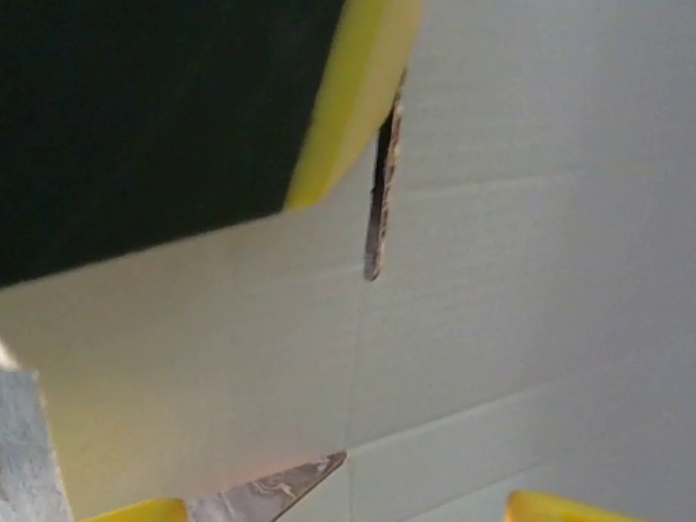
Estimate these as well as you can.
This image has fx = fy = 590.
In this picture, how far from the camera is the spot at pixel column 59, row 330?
Approximately 7.9 centimetres.

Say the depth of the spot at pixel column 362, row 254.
Approximately 10.5 centimetres.

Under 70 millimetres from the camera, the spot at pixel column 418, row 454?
No.

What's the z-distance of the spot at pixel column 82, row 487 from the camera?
Approximately 9.0 centimetres.

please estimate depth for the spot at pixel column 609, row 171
Approximately 12.5 centimetres.

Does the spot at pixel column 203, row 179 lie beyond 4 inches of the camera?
No.

